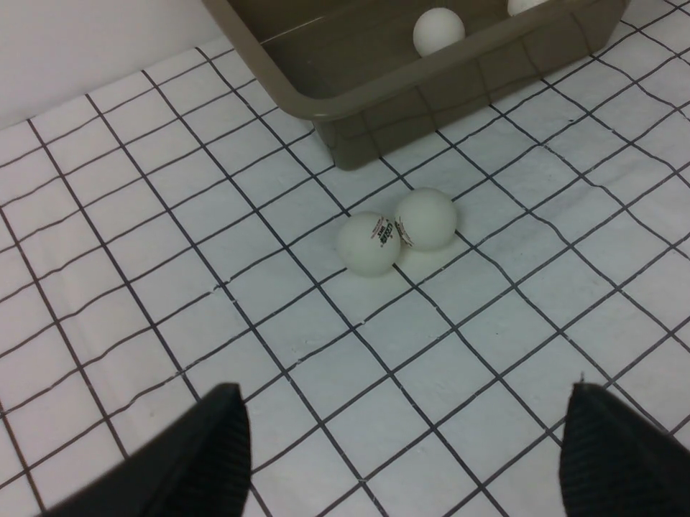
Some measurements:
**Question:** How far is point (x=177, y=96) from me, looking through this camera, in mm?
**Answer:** 532 mm.

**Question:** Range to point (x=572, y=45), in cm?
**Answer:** 45.5 cm.

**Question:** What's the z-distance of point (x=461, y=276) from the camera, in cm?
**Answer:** 40.6 cm.

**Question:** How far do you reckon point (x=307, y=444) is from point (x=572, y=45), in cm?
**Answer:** 32.7 cm.

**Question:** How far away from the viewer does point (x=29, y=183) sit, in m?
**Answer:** 0.494 m.

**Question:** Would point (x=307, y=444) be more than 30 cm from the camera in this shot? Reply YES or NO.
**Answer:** YES.

